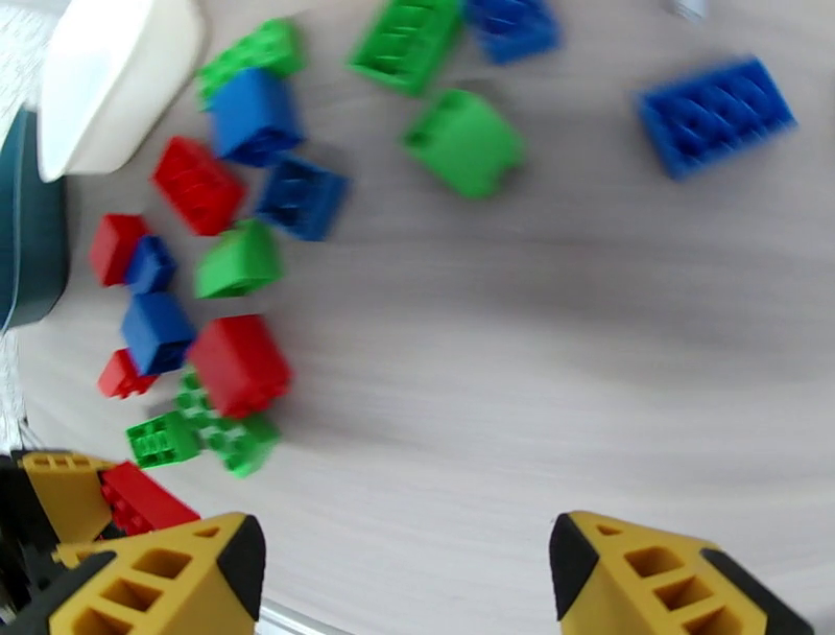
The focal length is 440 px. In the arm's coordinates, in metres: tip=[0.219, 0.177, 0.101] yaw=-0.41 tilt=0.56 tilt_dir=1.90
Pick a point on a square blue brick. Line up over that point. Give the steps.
Square blue brick: pixel (254, 109)
Going straight down, the gripper lands at: (509, 426)
Offset right in the image ≈ -0.104 m
Offset up in the image ≈ 0.140 m
Image right, in the arm's axes = (cos(yaw), sin(yaw)) = (cos(-0.41), sin(-0.41)) = (0.917, -0.399)
Image up, in the arm's axes = (-sin(yaw), cos(yaw)) = (0.399, 0.917)
Move = offset right × image right + offset up × image up = -0.104 × (0.917, -0.399) + 0.140 × (0.399, 0.917) = (-0.040, 0.170) m
Target = tip + move = (0.219, 0.177) + (-0.040, 0.170) = (0.179, 0.347) m
Distance to move = √((-0.040)² + 0.170²) = 0.175 m
Lined up to begin with (within 0.02 m)? 0.175 ≥ 0.02, so no
